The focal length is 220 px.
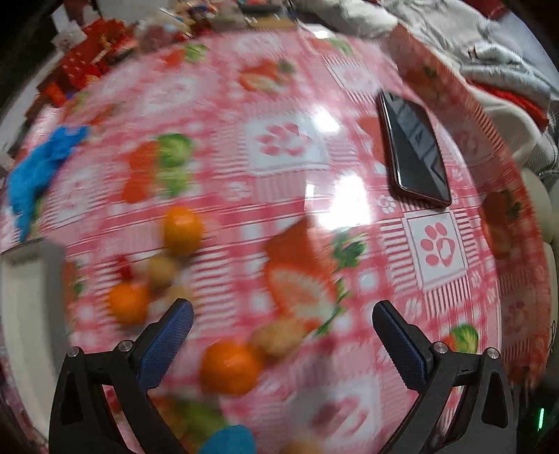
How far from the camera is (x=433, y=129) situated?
7.82 inches

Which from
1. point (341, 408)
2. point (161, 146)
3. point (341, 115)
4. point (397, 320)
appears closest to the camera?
point (397, 320)

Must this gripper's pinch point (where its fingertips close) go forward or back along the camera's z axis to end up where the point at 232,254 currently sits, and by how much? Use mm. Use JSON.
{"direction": "forward", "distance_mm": 26}

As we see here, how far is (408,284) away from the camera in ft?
0.515

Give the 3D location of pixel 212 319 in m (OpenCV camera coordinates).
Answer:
(-0.050, 0.058, 0.143)

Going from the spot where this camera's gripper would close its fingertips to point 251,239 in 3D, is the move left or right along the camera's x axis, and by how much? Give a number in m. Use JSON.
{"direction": "left", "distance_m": 0.022}

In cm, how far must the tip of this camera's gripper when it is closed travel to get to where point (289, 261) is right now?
3.3

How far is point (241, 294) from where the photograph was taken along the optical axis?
0.490 ft

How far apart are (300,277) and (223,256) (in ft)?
0.192

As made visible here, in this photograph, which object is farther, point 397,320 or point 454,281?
point 454,281

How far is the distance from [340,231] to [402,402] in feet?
0.550

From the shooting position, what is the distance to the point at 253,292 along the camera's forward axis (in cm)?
15.0

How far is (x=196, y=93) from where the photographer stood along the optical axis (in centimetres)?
20.4

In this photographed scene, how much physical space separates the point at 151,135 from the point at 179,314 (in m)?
0.199

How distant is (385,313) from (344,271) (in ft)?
0.219

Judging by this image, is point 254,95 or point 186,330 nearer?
point 186,330

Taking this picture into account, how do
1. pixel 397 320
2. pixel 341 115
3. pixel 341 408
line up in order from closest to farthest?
pixel 397 320 → pixel 341 408 → pixel 341 115

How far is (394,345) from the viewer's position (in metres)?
0.080

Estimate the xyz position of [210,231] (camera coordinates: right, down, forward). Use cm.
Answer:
(-5.5, -0.6, 16.0)

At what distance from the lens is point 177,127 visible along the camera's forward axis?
7.41 inches

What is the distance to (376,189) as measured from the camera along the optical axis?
0.178 metres

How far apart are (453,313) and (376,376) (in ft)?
0.326

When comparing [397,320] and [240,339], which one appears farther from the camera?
[240,339]

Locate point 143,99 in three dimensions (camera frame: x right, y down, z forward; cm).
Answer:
(-18.9, -19.0, 20.4)

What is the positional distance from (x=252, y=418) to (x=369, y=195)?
0.689ft

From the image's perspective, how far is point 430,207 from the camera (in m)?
0.178

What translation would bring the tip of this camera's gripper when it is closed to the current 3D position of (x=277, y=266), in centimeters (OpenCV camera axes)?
(-0.3, -1.4, 2.5)
